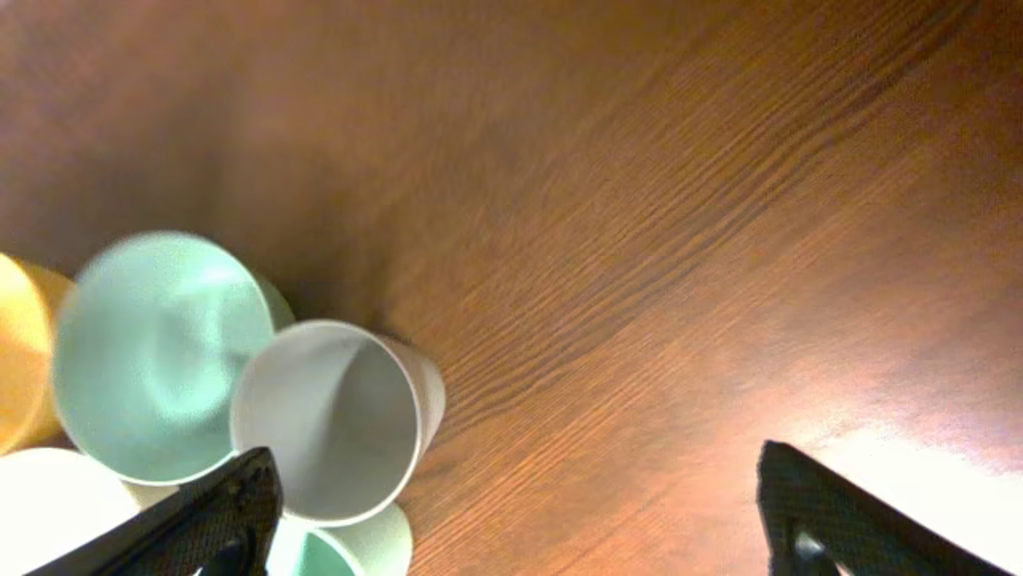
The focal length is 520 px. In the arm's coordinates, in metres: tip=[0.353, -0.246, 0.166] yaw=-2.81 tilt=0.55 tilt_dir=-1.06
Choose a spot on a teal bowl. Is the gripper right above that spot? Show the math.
Teal bowl: at (171, 314)
Where the gripper would land: (544, 390)
Error right in the image ≈ -0.212 m
Error up in the image ≈ 0.038 m
Image right, in the arm's axes = (cos(yaw), sin(yaw)) = (cos(-2.81), sin(-2.81)) = (-0.946, -0.326)
Image up, in the arm's axes = (-sin(yaw), cos(yaw)) = (0.326, -0.946)
Move = error right × image right + error up × image up = -0.212 × (-0.946, -0.326) + 0.038 × (0.326, -0.946) = (0.213, 0.033) m
Goal = tip + move = (0.353, -0.246) + (0.213, 0.033) = (0.566, -0.213) m
Distance to move = √(0.213² + 0.033²) = 0.216 m
Lined up (within 0.02 m)? 0.216 ≥ 0.02, so no
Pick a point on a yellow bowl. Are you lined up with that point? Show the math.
Yellow bowl: at (34, 287)
Where the gripper would land: (544, 390)
Error right in the image ≈ -0.252 m
Error up in the image ≈ 0.049 m
Image right, in the arm's axes = (cos(yaw), sin(yaw)) = (cos(-2.81), sin(-2.81)) = (-0.946, -0.326)
Image up, in the arm's axes = (-sin(yaw), cos(yaw)) = (0.326, -0.946)
Move = error right × image right + error up × image up = -0.252 × (-0.946, -0.326) + 0.049 × (0.326, -0.946) = (0.254, 0.036) m
Goal = tip + move = (0.353, -0.246) + (0.254, 0.036) = (0.607, -0.210) m
Distance to move = √(0.254² + 0.036²) = 0.257 m
Lined up (within 0.02 m)? 0.257 ≥ 0.02, so no
